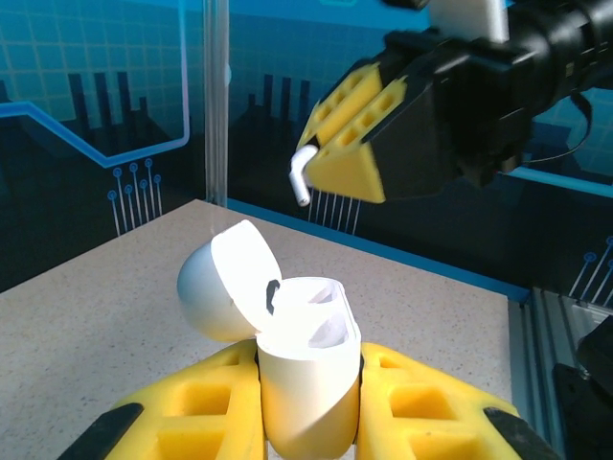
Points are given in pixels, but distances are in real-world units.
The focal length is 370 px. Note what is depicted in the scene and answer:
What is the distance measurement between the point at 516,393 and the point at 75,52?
787mm

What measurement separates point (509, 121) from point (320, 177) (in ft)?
0.294

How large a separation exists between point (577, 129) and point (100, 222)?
82.3cm

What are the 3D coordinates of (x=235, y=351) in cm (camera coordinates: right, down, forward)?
(-1.6, 2.8, 8.4)

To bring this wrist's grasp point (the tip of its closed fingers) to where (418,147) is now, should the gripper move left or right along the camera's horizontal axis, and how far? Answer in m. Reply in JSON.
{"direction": "right", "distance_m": 0.051}

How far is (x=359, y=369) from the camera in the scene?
0.080 meters

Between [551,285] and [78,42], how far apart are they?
89.6cm

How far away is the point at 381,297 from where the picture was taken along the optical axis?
0.629 metres

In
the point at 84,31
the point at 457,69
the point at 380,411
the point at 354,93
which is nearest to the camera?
the point at 380,411

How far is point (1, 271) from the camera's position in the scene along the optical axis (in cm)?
53.9

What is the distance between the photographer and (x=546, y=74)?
0.181 m

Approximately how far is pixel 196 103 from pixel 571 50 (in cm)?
75.6

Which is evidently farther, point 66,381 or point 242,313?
point 66,381

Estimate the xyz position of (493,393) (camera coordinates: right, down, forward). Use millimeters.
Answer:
(240, 210, 472)

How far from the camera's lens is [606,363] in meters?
0.372

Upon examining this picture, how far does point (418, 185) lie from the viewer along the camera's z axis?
188 mm

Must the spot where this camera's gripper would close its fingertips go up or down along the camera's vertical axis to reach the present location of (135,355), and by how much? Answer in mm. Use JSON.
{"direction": "down", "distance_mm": 125}

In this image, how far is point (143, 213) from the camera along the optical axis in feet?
2.489

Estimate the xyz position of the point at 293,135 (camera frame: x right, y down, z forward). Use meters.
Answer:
(-0.028, -0.203, 0.807)

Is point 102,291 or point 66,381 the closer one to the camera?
point 66,381

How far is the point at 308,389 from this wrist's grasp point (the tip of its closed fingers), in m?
0.025

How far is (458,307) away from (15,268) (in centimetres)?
70.1

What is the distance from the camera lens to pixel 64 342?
47.6 cm

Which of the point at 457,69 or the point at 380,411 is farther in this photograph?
the point at 457,69

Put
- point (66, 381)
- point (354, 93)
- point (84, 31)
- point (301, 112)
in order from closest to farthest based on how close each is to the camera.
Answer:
point (354, 93) → point (66, 381) → point (84, 31) → point (301, 112)

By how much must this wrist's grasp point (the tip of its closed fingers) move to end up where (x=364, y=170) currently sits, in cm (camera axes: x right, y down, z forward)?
(2.6, -6.2, 8.3)

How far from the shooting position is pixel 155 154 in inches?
29.53
